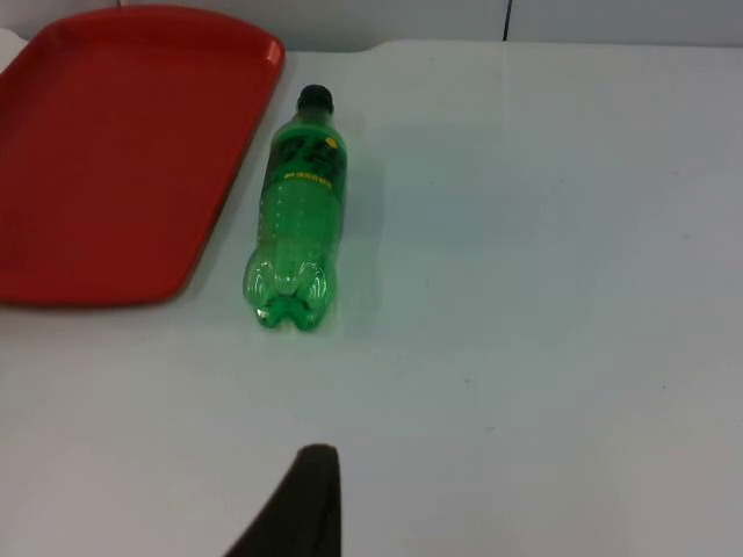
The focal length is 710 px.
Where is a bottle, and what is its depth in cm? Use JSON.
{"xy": [290, 272], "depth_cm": 46.2}
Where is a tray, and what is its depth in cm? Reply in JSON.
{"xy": [132, 107], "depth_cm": 65.3}
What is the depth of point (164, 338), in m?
0.49
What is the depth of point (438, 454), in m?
0.43
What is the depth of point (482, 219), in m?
0.56
